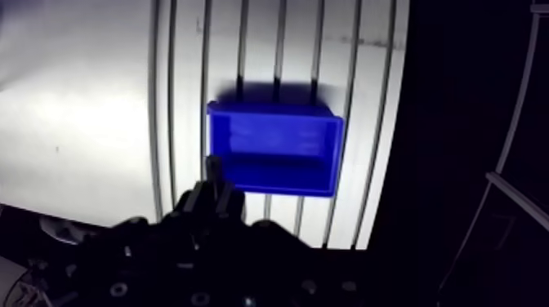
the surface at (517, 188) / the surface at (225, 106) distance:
181.4 cm
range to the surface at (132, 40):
38.6 cm
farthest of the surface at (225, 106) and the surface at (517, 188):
the surface at (517, 188)
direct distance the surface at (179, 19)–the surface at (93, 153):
25.2 cm
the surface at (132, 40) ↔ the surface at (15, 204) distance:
44.8 cm
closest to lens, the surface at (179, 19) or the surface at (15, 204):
the surface at (179, 19)
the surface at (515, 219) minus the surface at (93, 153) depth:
107.9 cm
